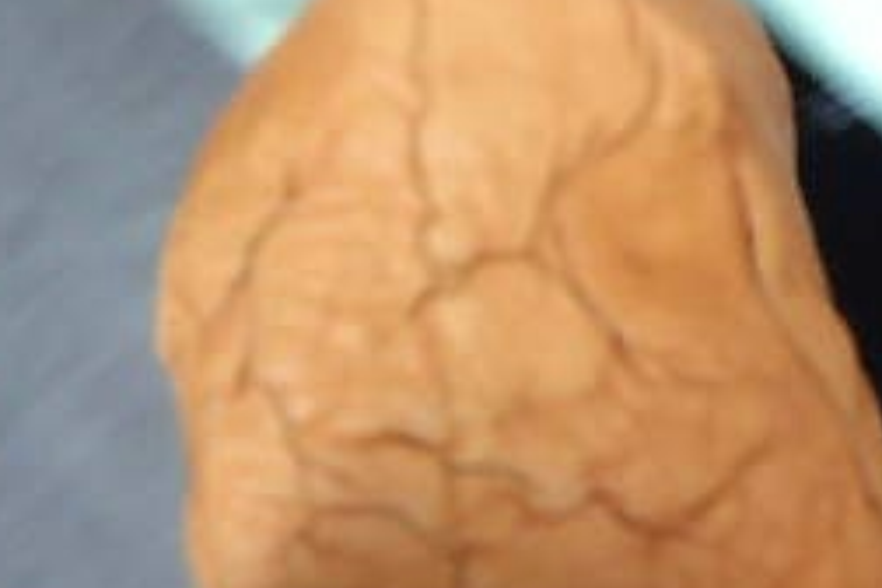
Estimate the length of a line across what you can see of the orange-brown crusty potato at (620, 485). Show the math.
Physical size ≈ 4.6 cm
Edge pixels: (201, 582), (880, 426)
Size in pixels = √((880 − 201)² + (582 − 426)²) = 697 px
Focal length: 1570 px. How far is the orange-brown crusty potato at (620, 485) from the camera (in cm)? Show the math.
Depth = focal length × physical size ÷ size in pixels = 1570 × 4.6 ÷ 697 = 10.4 cm
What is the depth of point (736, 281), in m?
0.10
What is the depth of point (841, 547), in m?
0.10
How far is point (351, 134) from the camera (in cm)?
10.3
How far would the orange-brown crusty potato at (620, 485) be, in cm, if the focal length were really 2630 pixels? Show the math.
Depth = focal length × physical size ÷ size in pixels = 2630 × 4.6 ÷ 697 = 17.4 cm
